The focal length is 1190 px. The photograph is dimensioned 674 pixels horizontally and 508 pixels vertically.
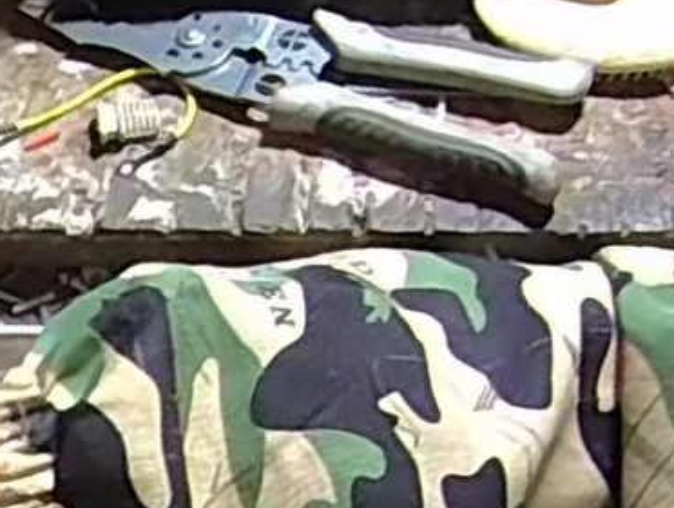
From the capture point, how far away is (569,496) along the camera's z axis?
0.338 meters

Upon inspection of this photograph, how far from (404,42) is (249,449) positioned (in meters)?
0.190

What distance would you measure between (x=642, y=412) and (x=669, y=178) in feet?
0.363

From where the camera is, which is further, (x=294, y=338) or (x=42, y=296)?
(x=42, y=296)

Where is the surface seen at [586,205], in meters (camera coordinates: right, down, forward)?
(0.084, -0.016, 0.405)

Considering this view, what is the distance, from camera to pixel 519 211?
1.310ft

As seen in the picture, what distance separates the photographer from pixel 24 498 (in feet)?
0.875

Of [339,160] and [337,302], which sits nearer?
[337,302]

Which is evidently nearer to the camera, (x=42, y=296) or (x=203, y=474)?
(x=203, y=474)

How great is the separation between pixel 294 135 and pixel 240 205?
0.034 metres

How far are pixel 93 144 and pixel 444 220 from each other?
4.92 inches

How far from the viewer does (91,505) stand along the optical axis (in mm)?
268

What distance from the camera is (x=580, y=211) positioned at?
404 mm

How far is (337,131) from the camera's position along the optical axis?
41.2cm

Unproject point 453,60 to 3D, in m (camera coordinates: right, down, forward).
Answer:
(0.041, -0.068, 0.424)

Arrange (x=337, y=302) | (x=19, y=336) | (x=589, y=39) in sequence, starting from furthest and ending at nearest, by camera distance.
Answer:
(x=589, y=39) > (x=19, y=336) > (x=337, y=302)

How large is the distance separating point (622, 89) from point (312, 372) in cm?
19.0

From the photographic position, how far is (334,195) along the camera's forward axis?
40.6 centimetres

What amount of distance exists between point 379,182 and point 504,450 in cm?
12.2

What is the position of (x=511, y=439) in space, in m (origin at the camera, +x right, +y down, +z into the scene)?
(0.046, 0.049, 0.318)

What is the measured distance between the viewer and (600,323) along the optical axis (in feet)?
1.125

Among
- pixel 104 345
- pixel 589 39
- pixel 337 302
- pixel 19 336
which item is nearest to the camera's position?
pixel 104 345

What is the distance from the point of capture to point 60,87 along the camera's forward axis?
43.2cm
